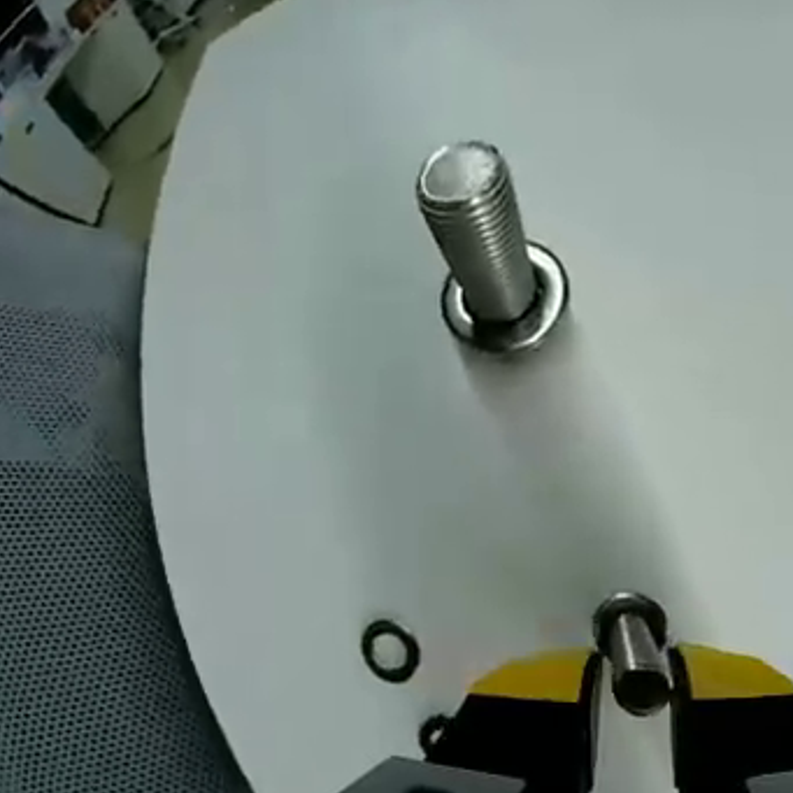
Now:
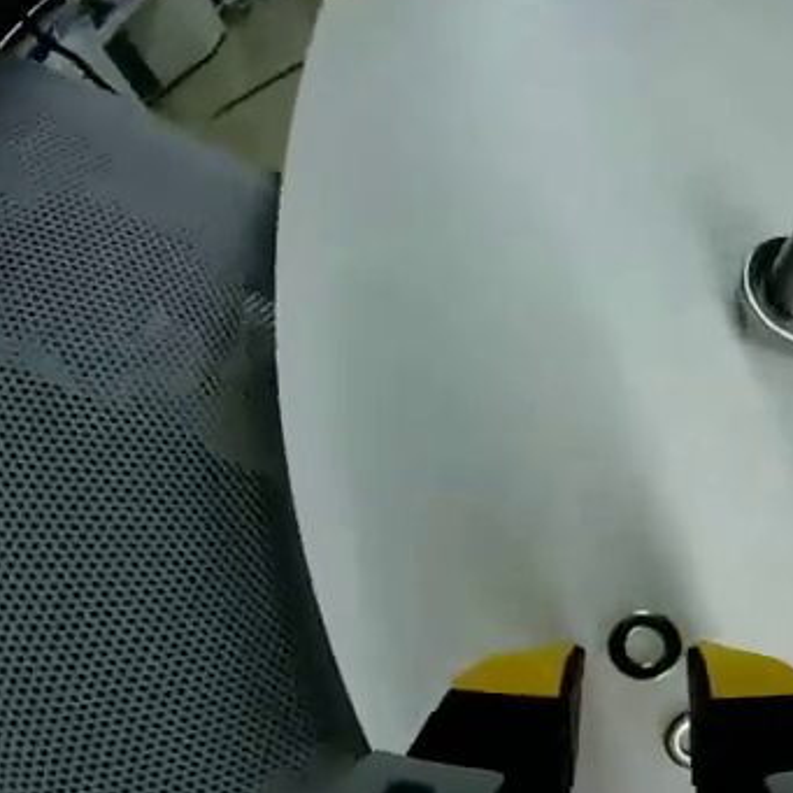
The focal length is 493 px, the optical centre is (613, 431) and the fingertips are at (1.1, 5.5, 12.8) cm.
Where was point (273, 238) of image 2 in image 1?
[140, 305]
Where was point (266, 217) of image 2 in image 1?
[134, 286]
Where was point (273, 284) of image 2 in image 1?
[139, 349]
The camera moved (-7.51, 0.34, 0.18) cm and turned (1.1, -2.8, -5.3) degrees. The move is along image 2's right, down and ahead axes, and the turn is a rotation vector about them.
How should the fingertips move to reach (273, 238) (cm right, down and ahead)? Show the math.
Same point in image 1: (140, 305)
Lens distortion: too large to triangulate
Depth by eye ~ 16.8 cm
Right of the camera ~ -15.1 cm
Down from the camera ~ -8.6 cm
From the fingertips = (right, down, depth) - fingertips = (-15.1, -8.6, 16.8) - (1.1, 5.5, 12.8) = (-16.2, -14.1, 4.0) cm
Between the fingers? no
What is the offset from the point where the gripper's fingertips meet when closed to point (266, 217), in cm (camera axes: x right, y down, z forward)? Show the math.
Same point in image 1: (134, 286)
Lens distortion: too large to triangulate
Depth by eye ~ 16.8 cm
Right of the camera ~ -15.9 cm
Down from the camera ~ -9.8 cm
From the fingertips = (right, down, depth) - fingertips = (-15.9, -9.8, 16.8) - (1.1, 5.5, 12.8) = (-17.0, -15.3, 4.0) cm
Between the fingers? no
